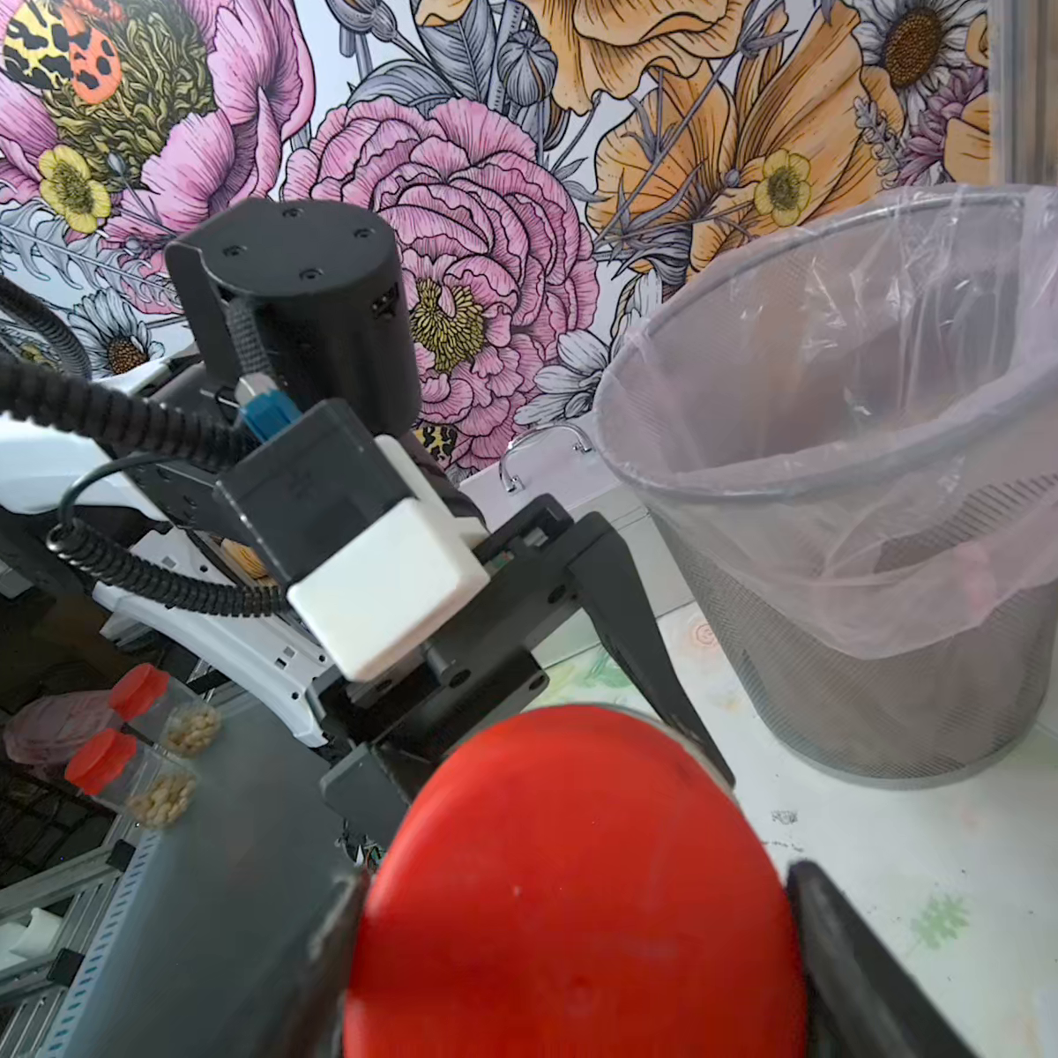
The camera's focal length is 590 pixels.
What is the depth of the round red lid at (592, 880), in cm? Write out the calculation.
Real size ~ 5.6 cm
Opposite edges: (375, 882), (779, 880)
Size in the image = sqrt((779 - 375)**2 + (882 - 880)**2) = 404 px
Depth = focal length * real size / size in the image = 590 * 5.6 / 404 = 8.2 cm
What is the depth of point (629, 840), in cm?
7.8
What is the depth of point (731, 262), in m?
0.411
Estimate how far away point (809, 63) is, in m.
0.541
